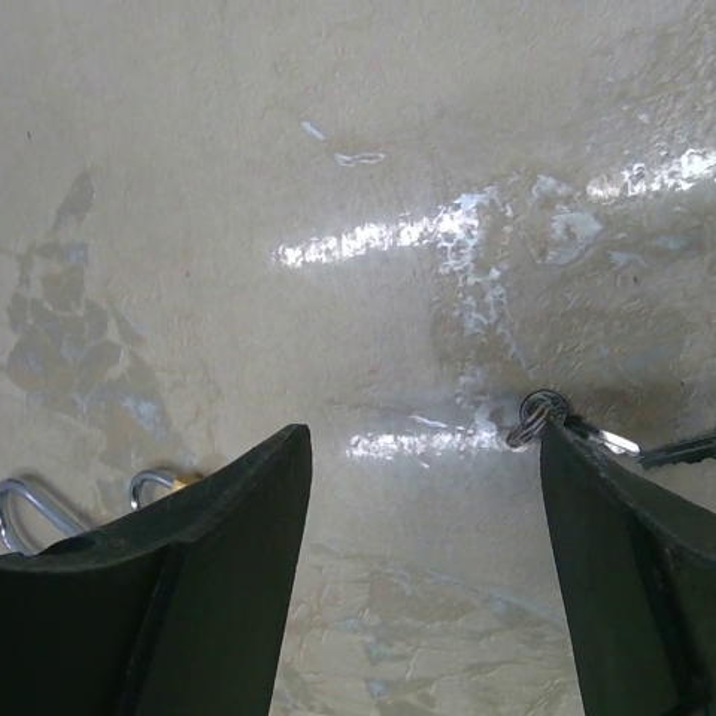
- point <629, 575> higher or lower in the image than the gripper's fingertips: lower
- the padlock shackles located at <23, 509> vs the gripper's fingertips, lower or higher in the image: lower
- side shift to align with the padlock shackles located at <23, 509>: 0.207 m left
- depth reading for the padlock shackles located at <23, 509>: 0.297 m
